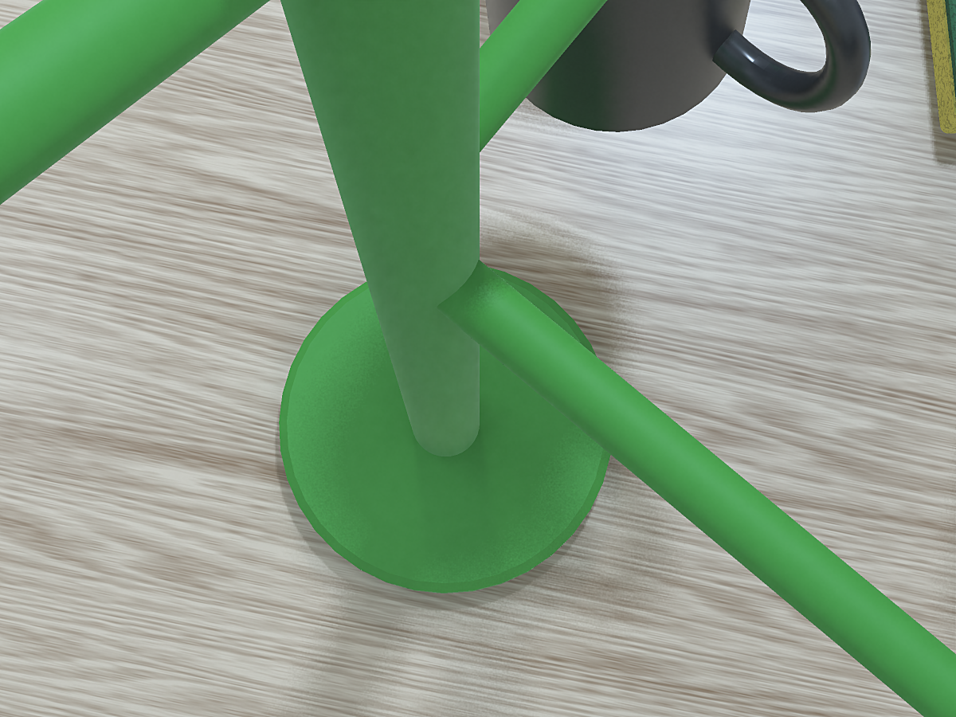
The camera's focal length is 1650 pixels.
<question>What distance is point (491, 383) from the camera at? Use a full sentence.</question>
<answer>In camera coordinates, point (491, 383) has a depth of 22.0 inches.</answer>
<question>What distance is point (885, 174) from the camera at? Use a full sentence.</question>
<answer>In camera coordinates, point (885, 174) has a depth of 23.0 inches.</answer>
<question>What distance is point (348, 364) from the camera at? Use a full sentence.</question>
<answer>In camera coordinates, point (348, 364) has a depth of 22.0 inches.</answer>
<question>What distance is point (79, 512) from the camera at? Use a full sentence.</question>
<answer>In camera coordinates, point (79, 512) has a depth of 22.2 inches.</answer>
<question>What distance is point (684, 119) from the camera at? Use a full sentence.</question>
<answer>In camera coordinates, point (684, 119) has a depth of 23.2 inches.</answer>
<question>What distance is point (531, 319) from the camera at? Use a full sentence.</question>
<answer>In camera coordinates, point (531, 319) has a depth of 12.1 inches.</answer>
